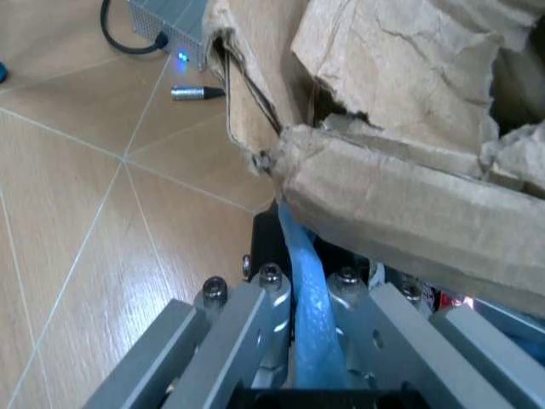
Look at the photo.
Let me know the depth of pixel (261,198). Answer in centimeters. Answer: 42.3 cm
Give me the range from the camera to pixel (129,267). Answer in centimeters. Answer: 35.1 cm
So how far is pixel (123,20) from pixel (94,87) (centimeters)? Answer: 11.5 cm
For pixel (94,87) and pixel (55,219), which is farther from the camera? Answer: pixel (94,87)
